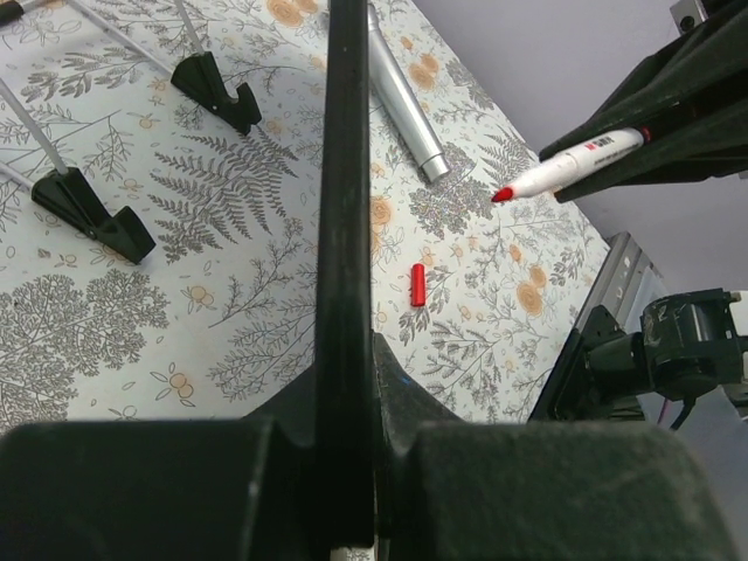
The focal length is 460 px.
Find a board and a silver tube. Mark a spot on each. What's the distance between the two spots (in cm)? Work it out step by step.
Board: pixel (477, 278), depth ≈ 47.3 cm
Silver tube: pixel (403, 95), depth ≈ 48.0 cm
Gap in the image plane ≈ 20.7 cm
Depth gap = 48.0 - 47.3 = 0.7 cm
Total distance = √(gap in the image plane² + depth gap²) = √(20.7² + 0.7²) = 20.7 cm
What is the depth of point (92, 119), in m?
0.319
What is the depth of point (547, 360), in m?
0.481
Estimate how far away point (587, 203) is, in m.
0.691
